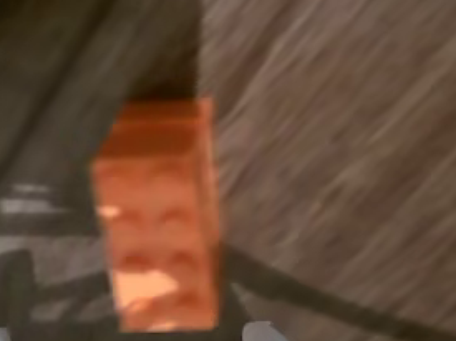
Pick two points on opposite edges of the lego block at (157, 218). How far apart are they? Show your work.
Real size: about 4.4 cm
Opposite edges: (148, 103), (166, 331)
Size in the image = sqrt((166 - 148)^2 + (331 - 103)^2) = 229 px
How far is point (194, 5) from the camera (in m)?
0.110
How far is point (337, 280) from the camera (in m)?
0.126
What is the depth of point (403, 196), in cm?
11.7
